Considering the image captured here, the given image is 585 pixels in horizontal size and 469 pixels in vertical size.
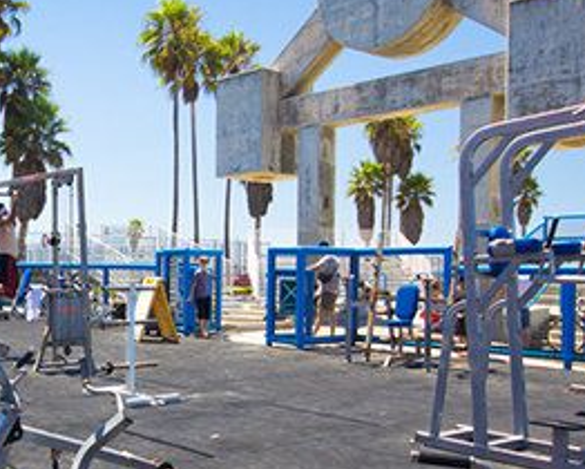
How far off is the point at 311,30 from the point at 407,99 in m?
3.69

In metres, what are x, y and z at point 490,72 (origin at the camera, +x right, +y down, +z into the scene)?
(3.82, -3.13, 15.90)

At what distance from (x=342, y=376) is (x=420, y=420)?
2.97 meters

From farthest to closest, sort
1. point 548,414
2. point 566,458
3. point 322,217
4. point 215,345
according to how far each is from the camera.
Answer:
point 322,217 → point 215,345 → point 548,414 → point 566,458

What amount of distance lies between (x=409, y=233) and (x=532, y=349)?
123 ft

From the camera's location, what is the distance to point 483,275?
5.91 metres

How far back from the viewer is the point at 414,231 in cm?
4960

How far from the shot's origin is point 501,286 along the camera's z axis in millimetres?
5917

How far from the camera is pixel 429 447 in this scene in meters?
6.02

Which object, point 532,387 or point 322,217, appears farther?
point 322,217

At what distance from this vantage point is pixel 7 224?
40.0ft

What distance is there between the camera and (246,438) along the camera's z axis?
642 cm

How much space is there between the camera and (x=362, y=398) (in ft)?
28.2

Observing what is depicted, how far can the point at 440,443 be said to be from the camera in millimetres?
6054

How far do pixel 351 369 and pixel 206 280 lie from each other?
5160 mm

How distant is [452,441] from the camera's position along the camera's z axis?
612 cm

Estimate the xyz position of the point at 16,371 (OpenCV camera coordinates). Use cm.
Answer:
(-130, 65, 369)

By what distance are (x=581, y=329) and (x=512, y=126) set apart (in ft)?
26.0

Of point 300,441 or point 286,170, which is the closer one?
point 300,441

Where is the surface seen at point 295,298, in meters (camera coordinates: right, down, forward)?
(0.05, 1.14, 14.17)

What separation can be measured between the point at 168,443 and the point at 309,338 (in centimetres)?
775

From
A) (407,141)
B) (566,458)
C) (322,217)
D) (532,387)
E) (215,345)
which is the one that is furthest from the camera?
(407,141)

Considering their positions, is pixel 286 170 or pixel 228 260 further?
pixel 228 260
